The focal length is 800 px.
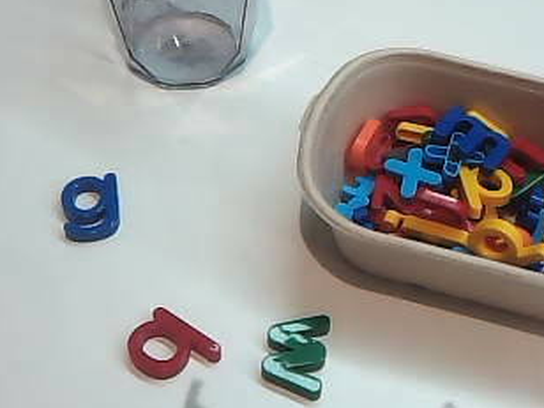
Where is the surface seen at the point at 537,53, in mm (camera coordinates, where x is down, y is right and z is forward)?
(-84, 149, 434)

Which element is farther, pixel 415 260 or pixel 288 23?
pixel 288 23

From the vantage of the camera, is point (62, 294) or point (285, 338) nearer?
point (285, 338)

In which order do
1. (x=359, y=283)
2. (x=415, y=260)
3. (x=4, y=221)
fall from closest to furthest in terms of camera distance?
(x=415, y=260), (x=359, y=283), (x=4, y=221)

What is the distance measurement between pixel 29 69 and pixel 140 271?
13.8cm

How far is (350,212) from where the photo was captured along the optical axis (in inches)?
13.51

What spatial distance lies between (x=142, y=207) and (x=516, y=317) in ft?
0.550

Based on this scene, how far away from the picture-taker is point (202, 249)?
0.352m

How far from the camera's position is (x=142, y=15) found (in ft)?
1.227

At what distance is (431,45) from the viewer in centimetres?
43.7

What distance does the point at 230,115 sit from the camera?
401mm

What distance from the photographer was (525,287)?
0.288 metres

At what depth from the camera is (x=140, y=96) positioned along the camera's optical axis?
41.0cm

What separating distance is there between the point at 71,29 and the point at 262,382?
0.749 ft

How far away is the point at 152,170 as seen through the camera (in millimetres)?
380

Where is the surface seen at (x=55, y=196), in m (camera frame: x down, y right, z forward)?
(-0.004, -0.092, 0.371)

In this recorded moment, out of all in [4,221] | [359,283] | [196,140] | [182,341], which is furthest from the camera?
[196,140]

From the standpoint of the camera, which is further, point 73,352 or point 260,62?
point 260,62

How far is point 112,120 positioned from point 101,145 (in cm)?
1.6

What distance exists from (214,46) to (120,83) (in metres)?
0.056

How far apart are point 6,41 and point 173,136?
0.363 feet

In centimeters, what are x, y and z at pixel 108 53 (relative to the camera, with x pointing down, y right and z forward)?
(-7.8, -8.4, 43.0)

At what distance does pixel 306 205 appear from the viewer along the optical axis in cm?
36.6
